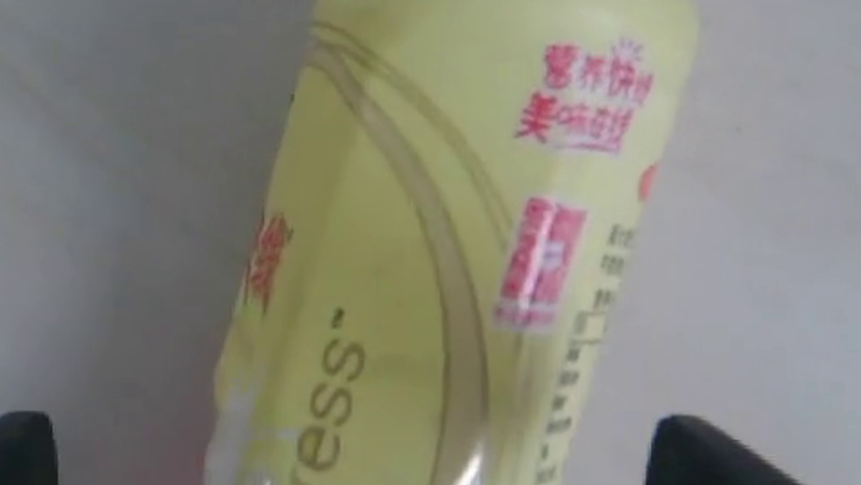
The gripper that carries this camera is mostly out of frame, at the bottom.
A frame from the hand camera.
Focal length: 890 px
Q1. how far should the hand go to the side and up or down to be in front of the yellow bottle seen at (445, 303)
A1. right 1.3 cm, up 1.7 cm

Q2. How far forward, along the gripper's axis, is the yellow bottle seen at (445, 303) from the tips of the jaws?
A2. 1.9 cm

